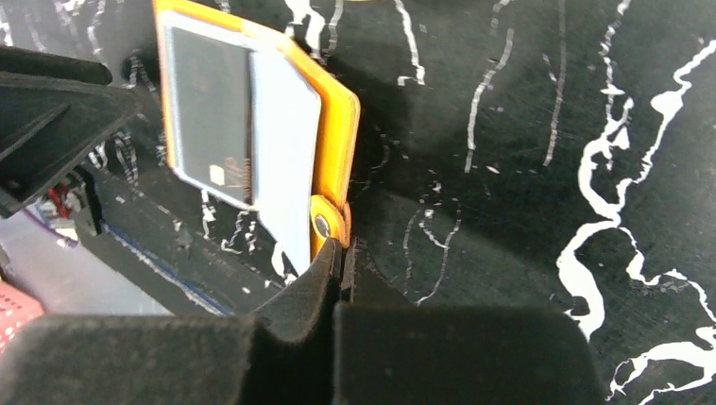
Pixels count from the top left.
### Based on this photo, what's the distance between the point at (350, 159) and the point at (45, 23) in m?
0.285

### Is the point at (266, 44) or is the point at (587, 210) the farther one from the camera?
point at (266, 44)

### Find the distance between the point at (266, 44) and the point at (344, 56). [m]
0.033

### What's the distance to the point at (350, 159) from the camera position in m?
0.155

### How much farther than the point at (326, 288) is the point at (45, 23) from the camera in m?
0.200

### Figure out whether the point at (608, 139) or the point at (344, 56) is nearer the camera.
point at (608, 139)

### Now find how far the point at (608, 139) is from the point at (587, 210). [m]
0.027

